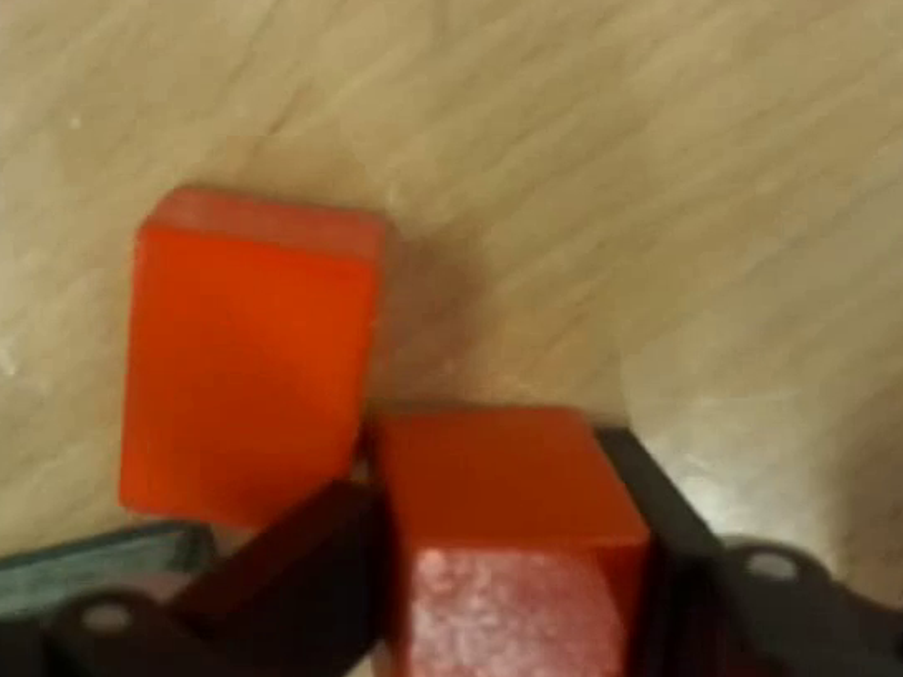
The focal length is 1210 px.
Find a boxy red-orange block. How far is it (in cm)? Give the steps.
Location: (511, 505)
Opposite edges: (398, 585), (641, 582)
Size in pixels = √((641 − 398)² + (585 − 582)²) = 243 px
Actual size ≈ 2.8 cm
Depth = focal length × actual size / size in pixels = 1210 × 2.8 / 243 = 13.9 cm
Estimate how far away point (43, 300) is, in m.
0.17
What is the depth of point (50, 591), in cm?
17.3
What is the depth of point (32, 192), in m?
0.16
